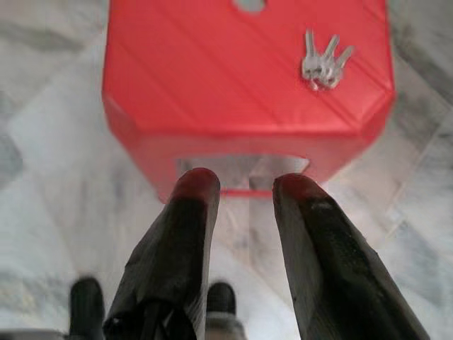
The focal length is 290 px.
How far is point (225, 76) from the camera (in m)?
0.26
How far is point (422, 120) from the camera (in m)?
0.72
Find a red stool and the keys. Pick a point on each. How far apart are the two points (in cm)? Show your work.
Red stool: at (212, 78), depth ≈ 25.6 cm
Keys: at (324, 62), depth ≈ 25.6 cm
Difference in the image plane ≈ 10.2 cm
Depth difference = 25.6 - 25.6 = 0.0 cm
Distance = sqrt(difference in the image plane^2 + depth difference^2) = sqrt(10.2^2 + 0.0^2) = 10.2 cm
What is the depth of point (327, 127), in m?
0.25
